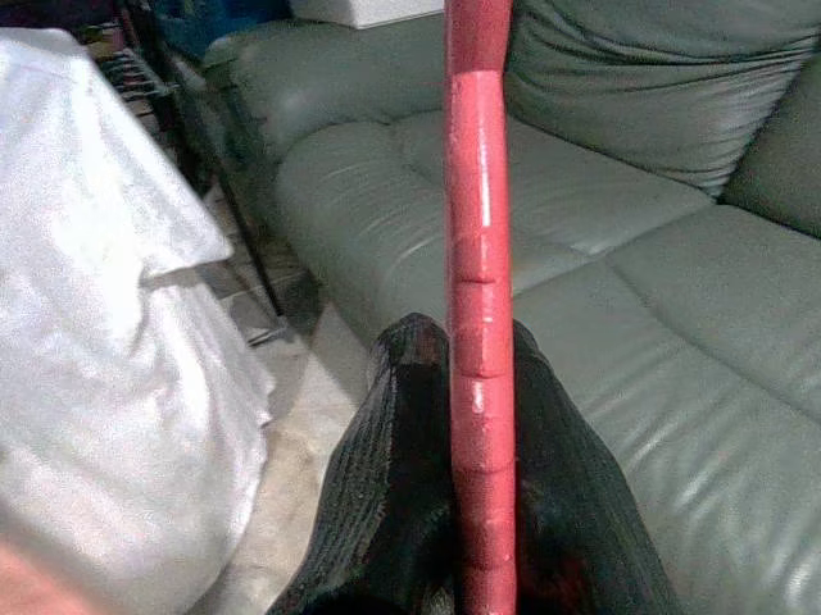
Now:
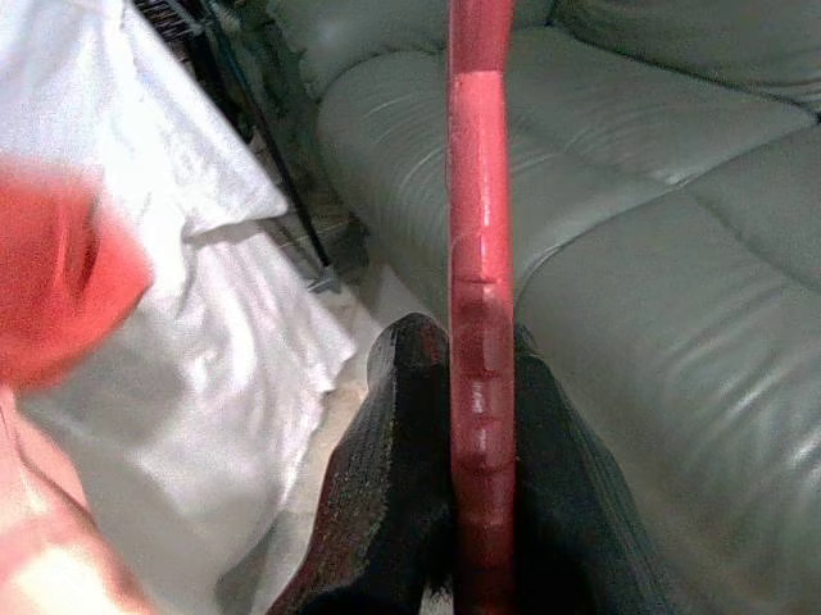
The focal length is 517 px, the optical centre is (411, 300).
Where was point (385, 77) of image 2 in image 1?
[341, 144]
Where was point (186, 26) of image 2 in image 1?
[152, 87]
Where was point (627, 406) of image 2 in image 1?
hidden
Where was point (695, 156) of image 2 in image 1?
[613, 231]
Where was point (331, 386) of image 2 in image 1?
[277, 434]
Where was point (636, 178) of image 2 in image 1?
[561, 248]
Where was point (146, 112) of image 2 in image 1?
[112, 169]
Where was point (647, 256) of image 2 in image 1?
[567, 319]
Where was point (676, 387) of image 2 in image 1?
hidden
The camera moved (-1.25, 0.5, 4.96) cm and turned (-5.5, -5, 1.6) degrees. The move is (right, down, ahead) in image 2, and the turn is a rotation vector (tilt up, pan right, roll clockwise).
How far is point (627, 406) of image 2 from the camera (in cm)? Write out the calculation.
Same point in image 1: hidden, so can't triangulate
Estimated depth ≈ 48.8 cm
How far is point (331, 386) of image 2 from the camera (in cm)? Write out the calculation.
Same point in image 1: (277, 434)
Lens distortion: small
With the camera's turn undone = (277, 434) rotated by (5.5, 5, -1.6) degrees = (329, 383)
Disparity in y = 383 - 386 = -3 px, too small to triangulate
Estimated depth ≈ 99.7 cm
